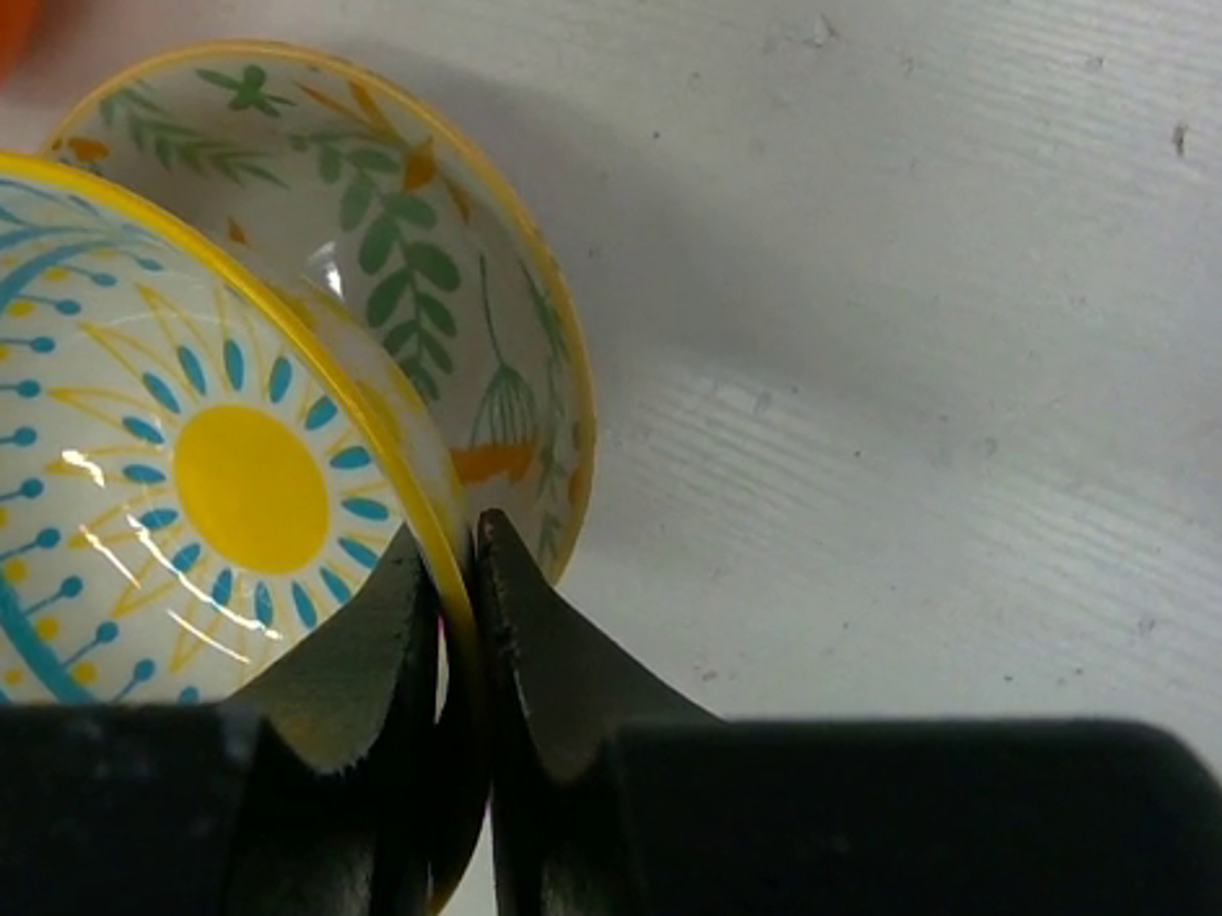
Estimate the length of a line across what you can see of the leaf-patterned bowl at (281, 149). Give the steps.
True size ≈ 9.5 cm
Edge pixels: (154, 58), (593, 430)
Size in pixels = √((593 − 154)² + (430 − 58)²) = 575 px
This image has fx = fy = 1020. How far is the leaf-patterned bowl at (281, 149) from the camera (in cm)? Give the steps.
Depth = focal length × true size / size in pixels = 1020 × 9.5 / 575 = 16.9 cm
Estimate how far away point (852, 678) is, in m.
0.211
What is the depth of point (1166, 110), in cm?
16.2
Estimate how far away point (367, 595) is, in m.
0.108
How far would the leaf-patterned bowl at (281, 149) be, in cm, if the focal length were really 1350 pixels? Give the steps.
Depth = focal length × true size / size in pixels = 1350 × 9.5 / 575 = 22.3 cm
